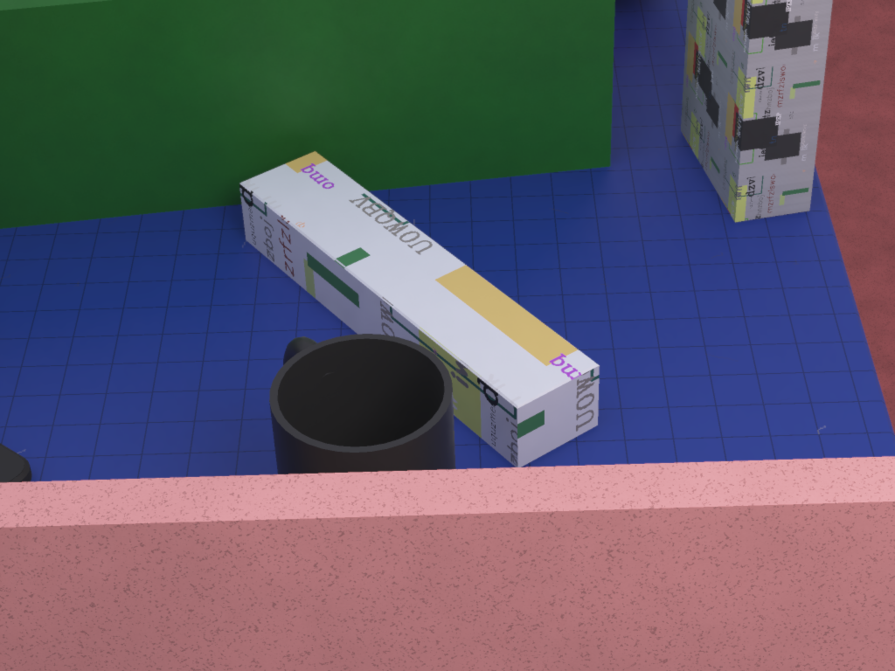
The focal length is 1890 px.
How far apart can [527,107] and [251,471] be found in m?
0.254

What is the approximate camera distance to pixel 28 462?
793 millimetres

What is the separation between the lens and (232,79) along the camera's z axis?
2.968ft

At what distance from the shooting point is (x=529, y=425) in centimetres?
77.9

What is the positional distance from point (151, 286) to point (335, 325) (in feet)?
0.312

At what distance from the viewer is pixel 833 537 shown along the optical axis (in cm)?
57.9

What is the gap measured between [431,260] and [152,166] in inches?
6.57

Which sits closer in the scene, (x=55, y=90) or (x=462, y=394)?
(x=462, y=394)

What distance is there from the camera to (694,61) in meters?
0.947

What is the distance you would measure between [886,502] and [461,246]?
379 mm

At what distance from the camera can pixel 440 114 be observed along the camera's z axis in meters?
0.933

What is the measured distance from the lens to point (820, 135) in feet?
8.613

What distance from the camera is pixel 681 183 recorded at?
952mm

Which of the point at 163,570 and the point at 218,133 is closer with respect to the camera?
the point at 163,570

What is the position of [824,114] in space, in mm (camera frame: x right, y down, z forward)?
(533, -313, 2669)

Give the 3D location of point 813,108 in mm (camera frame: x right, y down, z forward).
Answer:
(173, -107, 891)

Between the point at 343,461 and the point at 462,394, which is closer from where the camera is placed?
the point at 343,461
